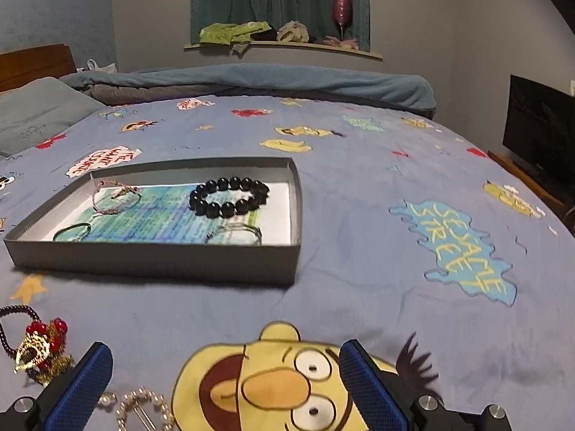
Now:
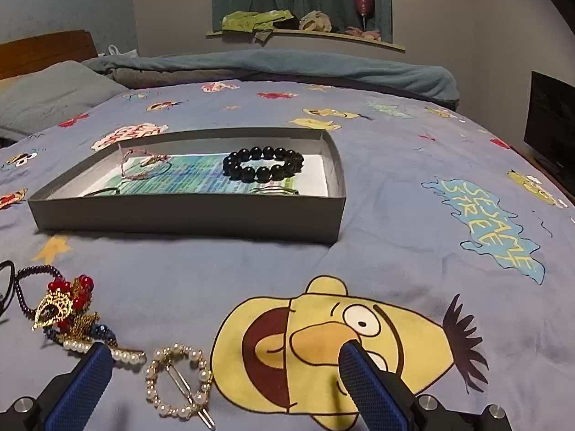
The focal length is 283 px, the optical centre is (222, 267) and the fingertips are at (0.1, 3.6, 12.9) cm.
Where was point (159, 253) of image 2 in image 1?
[126, 297]
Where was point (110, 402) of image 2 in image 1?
out of view
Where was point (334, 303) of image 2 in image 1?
[286, 349]
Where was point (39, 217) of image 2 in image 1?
[15, 256]
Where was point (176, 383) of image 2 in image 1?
[143, 422]
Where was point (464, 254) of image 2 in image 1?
[427, 286]
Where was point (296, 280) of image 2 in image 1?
[250, 327]
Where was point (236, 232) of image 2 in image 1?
[197, 276]
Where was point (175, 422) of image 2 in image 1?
out of view
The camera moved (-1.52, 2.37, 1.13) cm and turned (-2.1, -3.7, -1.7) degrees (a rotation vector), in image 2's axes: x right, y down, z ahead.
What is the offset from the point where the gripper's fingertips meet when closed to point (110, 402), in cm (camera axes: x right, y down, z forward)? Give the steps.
Match in image 1: out of view, so can't triangulate
Depth by eye ≈ 13.4 cm
Right of the camera ≈ -6.2 cm
Down from the camera ≈ 7.4 cm
From the fingertips = (right, down, depth) - fingertips = (-6.2, 7.4, 13.4) - (0.1, 3.6, 12.9) = (-6.3, 3.8, 0.5) cm
Between the fingers? no
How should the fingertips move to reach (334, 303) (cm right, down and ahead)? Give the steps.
Match in image 1: (286, 349)
Lens distortion: small
With the camera's turn undone = (286, 349) rotated by (2.1, 3.7, 1.7) degrees = (302, 341)
Shift in y = 341 - 303 = 38 px
Pixels from centre = 341 - 267 = 74 px
Depth = (focal length × move down - pixels from centre × move ahead) / shift = (283 × 2.37 - 74 × 1.13) / 38 = (670.71 - 83.62) / 38 = 587.09 / 38 = 15.4 cm
Right of the camera ≈ 6.5 cm
Down from the camera ≈ 2.1 cm
From the fingertips = (right, down, depth) - fingertips = (6.5, 2.1, 15.4) - (0.1, 3.6, 12.9) = (6.4, -1.5, 2.5) cm
Between the fingers? no
